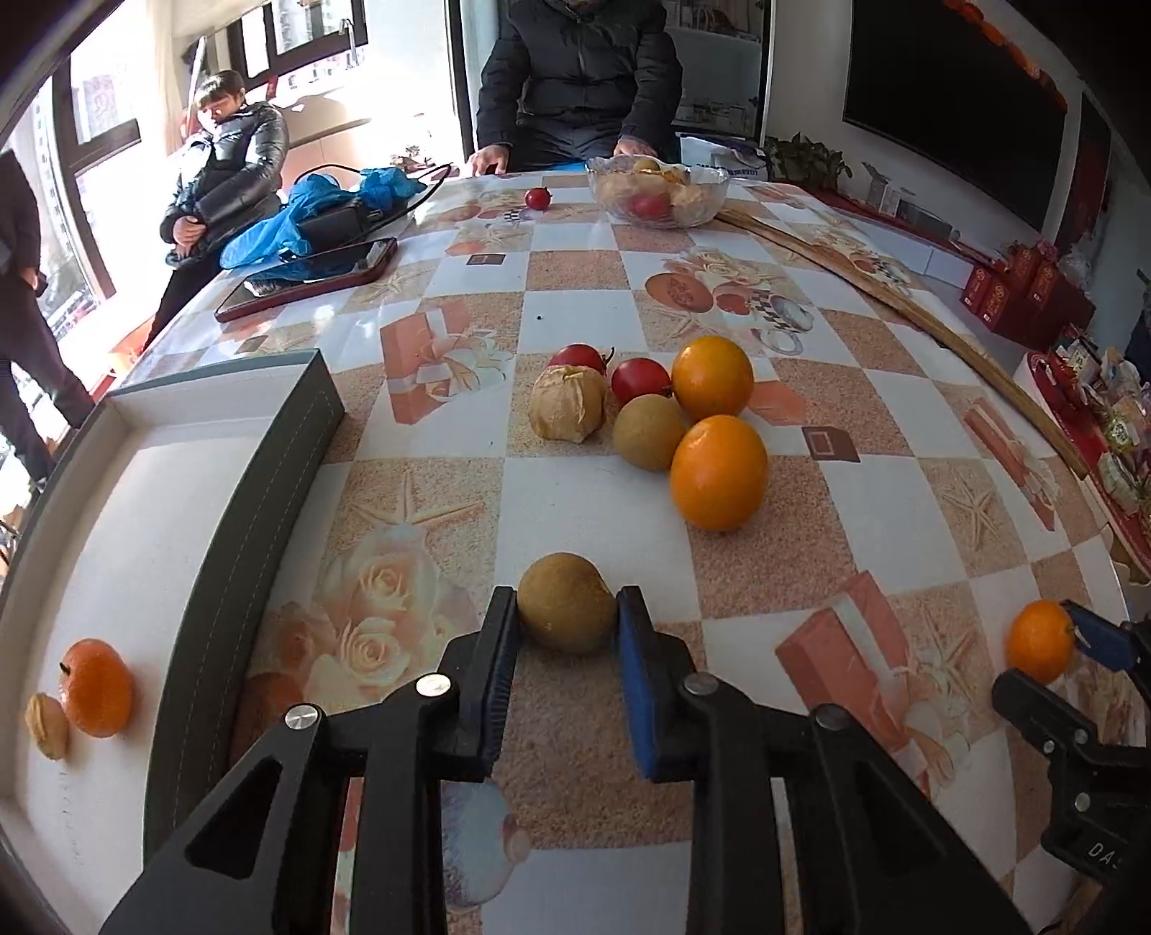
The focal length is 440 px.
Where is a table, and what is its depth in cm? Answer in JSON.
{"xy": [576, 303], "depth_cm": 23.2}
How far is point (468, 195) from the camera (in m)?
0.395
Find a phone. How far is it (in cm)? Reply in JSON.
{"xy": [308, 279], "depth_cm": 27.4}
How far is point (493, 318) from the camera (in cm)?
22.4
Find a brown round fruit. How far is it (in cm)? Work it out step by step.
Pixel: (567, 603)
Edges: (567, 552), (567, 653)
Size in pixels = 653 - 552 = 101 px
Actual size ≈ 2.7 cm
Distance from the camera = focal length * actual size / size in pixels = 440 * 2.7 / 101 = 11.8 cm
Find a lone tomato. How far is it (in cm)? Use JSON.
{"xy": [538, 198], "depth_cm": 33.5}
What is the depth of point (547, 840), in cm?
8.8
